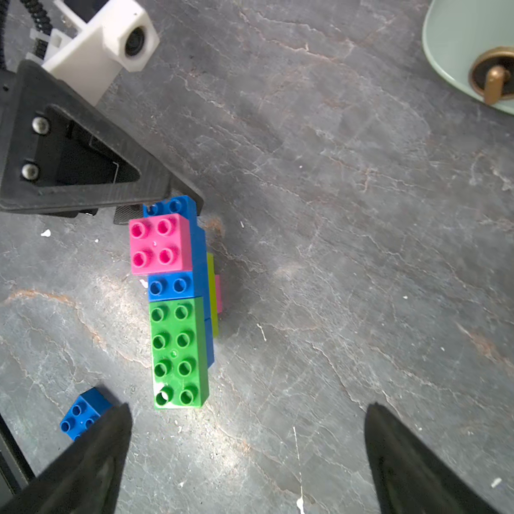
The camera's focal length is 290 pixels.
[request] hey which is nearer the gripper tips, the pink brick at (x=160, y=234) or the blue toy block at (x=89, y=407)?
(A) the pink brick
(B) the blue toy block
[reply] A
[request] Compute the distance along the gripper's forward axis from the finger tips to the green brick at (x=177, y=316).
(A) 43 mm
(B) 84 mm
(C) 163 mm
(D) 316 mm
[reply] B
[request] Q: lateral offset of the green brick at (x=177, y=316) from the end effector's fingertips.
(A) right 46 mm
(B) left 46 mm
[reply] B
